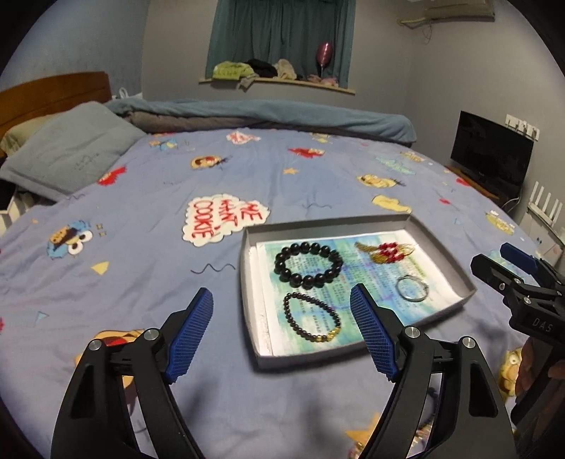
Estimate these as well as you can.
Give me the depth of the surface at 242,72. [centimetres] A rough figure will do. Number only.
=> 165
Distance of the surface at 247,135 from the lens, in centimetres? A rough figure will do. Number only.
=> 87
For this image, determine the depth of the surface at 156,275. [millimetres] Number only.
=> 249
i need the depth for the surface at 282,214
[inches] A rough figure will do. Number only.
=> 15
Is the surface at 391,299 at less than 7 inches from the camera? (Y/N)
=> N
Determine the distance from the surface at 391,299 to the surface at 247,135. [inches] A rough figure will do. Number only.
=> 34
